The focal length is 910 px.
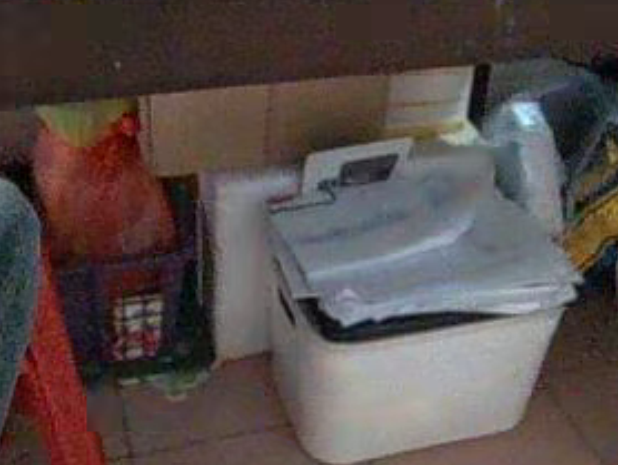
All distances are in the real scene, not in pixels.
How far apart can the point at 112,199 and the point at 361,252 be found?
0.310 metres

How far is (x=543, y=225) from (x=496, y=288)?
0.216 metres

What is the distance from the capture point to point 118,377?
119.9cm

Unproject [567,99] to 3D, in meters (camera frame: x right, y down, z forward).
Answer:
(0.356, -0.186, 1.250)

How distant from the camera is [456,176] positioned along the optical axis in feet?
3.710

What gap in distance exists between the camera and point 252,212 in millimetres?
1091

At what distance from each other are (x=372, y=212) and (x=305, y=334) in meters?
0.176

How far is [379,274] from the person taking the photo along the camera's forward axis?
0.983m

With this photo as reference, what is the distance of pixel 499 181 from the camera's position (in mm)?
1209

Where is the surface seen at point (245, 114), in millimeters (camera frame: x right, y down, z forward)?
(-76, -140, 1057)

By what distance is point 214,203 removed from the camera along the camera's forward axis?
108.3cm

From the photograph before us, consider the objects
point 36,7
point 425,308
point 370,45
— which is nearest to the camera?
point 36,7

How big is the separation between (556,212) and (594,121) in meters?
0.169

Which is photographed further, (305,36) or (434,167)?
(434,167)

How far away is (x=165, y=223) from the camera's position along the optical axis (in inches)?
44.66

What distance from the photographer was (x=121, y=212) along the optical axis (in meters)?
1.090

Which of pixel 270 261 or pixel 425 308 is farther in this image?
pixel 270 261

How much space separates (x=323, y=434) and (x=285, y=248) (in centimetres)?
23.1

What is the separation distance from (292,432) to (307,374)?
15.4 centimetres

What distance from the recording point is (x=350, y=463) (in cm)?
110.3

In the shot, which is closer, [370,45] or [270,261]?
[370,45]

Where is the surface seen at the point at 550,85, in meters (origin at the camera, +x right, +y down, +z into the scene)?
(0.334, -0.206, 1.258)

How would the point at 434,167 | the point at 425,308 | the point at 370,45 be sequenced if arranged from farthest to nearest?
the point at 434,167
the point at 425,308
the point at 370,45
